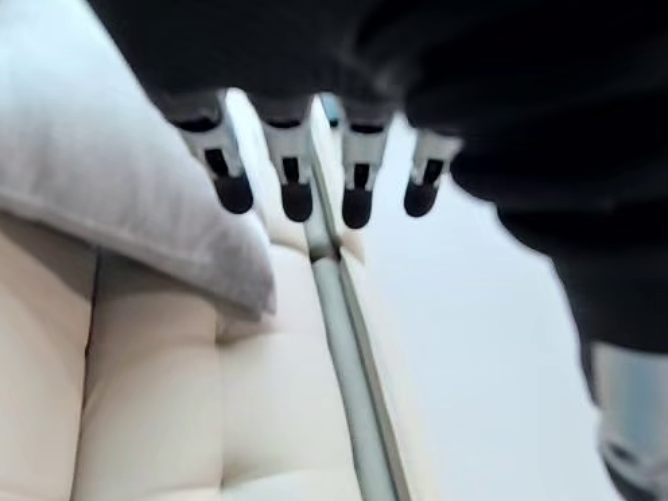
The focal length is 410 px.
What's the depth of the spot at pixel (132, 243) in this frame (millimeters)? Approximately 443 millimeters
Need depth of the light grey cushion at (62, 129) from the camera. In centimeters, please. Approximately 38.4 centimeters
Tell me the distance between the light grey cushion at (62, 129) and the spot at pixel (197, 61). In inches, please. Approximately 14.3 inches
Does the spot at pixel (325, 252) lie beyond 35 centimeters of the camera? Yes
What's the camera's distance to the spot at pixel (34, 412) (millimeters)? Approximately 406 millimeters
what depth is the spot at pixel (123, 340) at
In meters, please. Approximately 0.498 meters
